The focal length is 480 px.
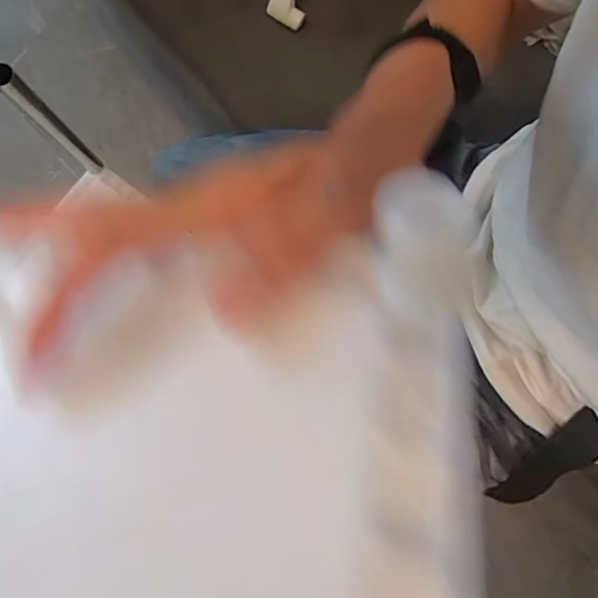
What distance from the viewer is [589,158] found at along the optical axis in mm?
271

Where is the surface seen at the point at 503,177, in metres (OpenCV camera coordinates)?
(0.190, -0.116, 0.458)

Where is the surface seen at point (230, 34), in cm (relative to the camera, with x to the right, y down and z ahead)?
(-9.9, -37.9, 63.0)

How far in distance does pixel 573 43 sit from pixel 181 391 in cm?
28.8

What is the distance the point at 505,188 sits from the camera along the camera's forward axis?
44.5 centimetres

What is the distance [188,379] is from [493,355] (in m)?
0.40

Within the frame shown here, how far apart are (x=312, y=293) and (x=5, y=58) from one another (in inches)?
44.78

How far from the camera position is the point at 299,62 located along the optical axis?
0.65 m

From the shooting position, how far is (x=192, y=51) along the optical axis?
623 mm

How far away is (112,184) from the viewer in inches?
25.07

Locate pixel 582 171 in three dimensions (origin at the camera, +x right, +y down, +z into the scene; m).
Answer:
(0.158, -0.073, 0.277)

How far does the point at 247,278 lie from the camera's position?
0.438 ft

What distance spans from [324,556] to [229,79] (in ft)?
2.11

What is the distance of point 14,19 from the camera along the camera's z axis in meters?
0.94

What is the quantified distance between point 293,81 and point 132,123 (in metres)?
0.45

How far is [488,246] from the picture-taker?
0.48 m

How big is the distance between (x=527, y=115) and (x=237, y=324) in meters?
0.50

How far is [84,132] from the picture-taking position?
0.91m
